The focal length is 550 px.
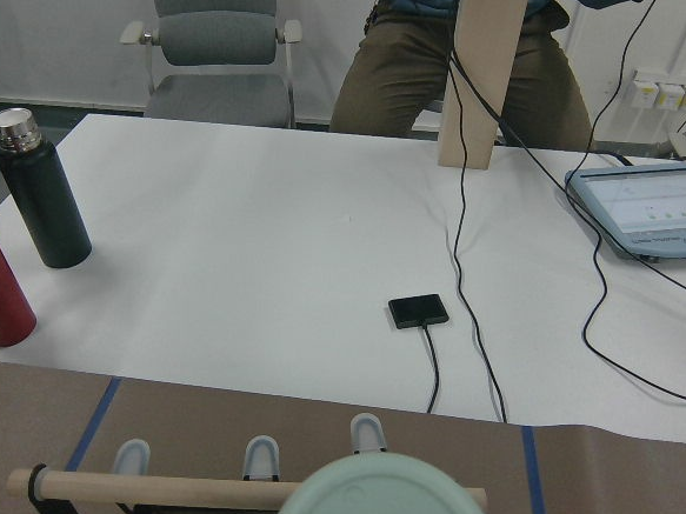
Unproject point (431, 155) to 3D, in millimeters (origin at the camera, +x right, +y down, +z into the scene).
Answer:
(172, -197, 1066)

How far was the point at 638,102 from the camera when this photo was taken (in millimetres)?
2225

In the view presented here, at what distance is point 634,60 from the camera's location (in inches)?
86.58

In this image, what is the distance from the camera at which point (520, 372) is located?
0.692m

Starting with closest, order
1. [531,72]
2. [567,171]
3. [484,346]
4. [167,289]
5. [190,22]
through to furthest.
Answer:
[484,346] → [167,289] → [567,171] → [531,72] → [190,22]

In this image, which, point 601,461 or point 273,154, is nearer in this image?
point 601,461

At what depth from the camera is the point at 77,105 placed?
249.9 centimetres

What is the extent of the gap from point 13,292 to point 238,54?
1.553 meters

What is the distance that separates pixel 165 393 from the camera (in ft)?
1.749

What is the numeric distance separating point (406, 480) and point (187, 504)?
0.170 meters

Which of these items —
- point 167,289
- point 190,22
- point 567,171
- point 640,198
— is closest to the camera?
point 167,289

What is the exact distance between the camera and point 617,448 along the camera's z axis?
1.632ft

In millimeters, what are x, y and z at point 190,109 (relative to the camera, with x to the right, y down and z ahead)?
(-516, -496, 1838)

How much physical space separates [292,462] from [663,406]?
466mm

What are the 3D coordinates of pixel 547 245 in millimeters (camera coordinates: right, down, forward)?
(329, -19, 879)

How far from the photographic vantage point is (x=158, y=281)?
0.792 meters

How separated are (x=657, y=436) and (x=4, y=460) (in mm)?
676

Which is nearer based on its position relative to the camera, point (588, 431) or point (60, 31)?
point (588, 431)

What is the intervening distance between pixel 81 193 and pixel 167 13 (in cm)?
124.4

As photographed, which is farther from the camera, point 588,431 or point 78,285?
point 78,285

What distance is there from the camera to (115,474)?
0.956 ft

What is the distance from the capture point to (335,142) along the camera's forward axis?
3.590 ft

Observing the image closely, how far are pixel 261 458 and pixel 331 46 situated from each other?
218.1 centimetres
